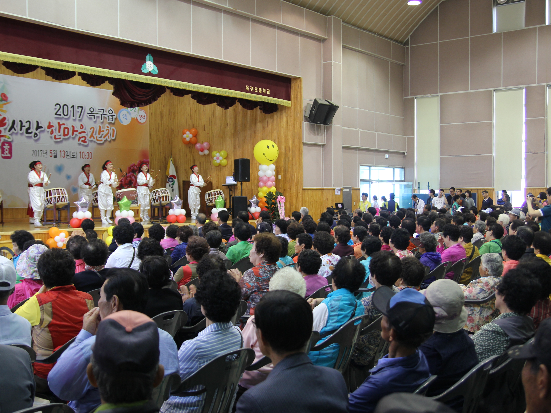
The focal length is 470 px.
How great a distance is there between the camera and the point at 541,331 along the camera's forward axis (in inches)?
46.0

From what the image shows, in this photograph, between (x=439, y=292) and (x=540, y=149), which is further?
(x=540, y=149)

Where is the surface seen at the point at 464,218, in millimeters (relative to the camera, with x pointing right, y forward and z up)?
(2838, 7239, -186)

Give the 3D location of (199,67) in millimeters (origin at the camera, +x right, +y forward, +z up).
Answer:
(-1665, 10288, 3054)

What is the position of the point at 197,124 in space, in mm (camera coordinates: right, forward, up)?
(-2414, 14433, 2509)

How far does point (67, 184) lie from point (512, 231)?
34.4 ft

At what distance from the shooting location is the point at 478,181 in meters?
15.7

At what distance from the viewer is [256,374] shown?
2372 millimetres

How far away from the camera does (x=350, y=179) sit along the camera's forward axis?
48.0 ft

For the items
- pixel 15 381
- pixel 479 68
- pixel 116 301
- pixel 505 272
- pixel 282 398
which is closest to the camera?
pixel 282 398

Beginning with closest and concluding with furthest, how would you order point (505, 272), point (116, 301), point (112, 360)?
point (112, 360), point (116, 301), point (505, 272)

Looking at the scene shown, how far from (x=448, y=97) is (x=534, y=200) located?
19.3 ft

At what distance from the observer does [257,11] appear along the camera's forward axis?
11.1 m

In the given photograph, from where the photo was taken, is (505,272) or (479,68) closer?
(505,272)

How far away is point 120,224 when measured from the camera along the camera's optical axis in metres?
4.65

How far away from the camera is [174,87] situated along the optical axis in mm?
9877

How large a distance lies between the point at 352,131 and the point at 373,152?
56.2 inches

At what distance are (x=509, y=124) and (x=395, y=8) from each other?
17.0 ft

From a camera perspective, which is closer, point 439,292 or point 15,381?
point 15,381

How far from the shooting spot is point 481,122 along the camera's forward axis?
616 inches

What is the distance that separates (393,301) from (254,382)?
96 centimetres

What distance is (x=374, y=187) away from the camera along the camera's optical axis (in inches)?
615

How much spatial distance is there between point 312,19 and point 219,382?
39.8ft
